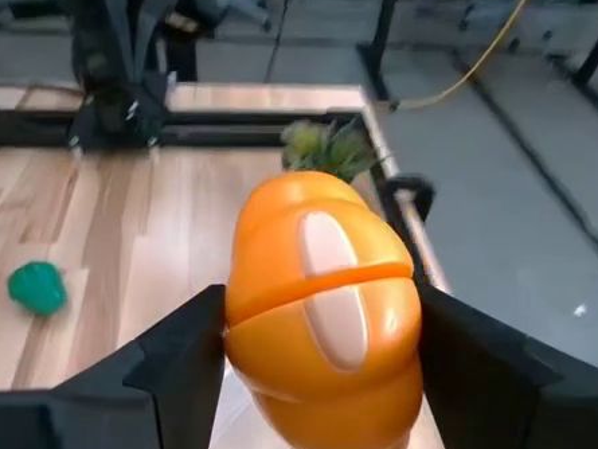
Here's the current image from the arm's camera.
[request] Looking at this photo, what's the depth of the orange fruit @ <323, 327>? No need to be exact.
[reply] About 8cm
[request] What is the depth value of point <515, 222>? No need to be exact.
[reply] About 191cm
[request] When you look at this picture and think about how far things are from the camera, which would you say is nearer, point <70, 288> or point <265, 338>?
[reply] Point <265, 338>
